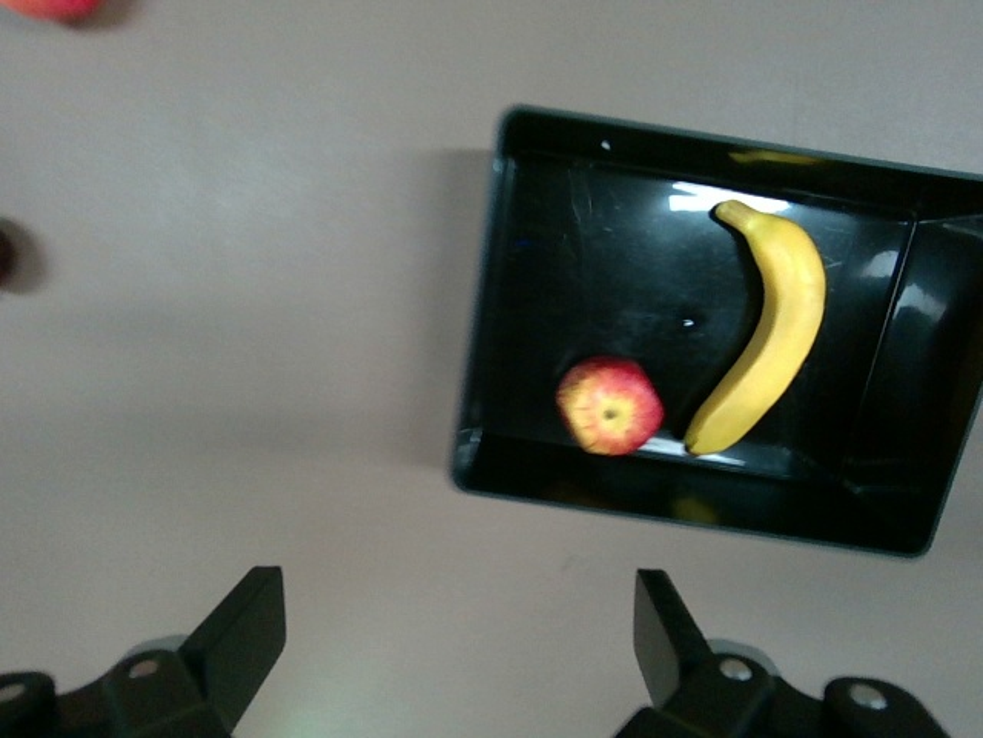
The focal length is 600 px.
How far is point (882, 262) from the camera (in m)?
0.44
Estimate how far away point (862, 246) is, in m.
0.43
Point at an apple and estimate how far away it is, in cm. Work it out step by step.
Position in the image: (610, 406)
Opposite edges: (582, 363), (636, 449)
Size in pixels = sqrt((636 - 582)^2 + (449 - 363)^2) = 102 px
Actual size ≈ 7.0 cm
Distance from the camera = focal length * actual size / size in pixels = 600 * 7.0 / 102 = 41.2 cm
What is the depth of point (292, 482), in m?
0.50
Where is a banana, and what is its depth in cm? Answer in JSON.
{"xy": [768, 331], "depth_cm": 42.3}
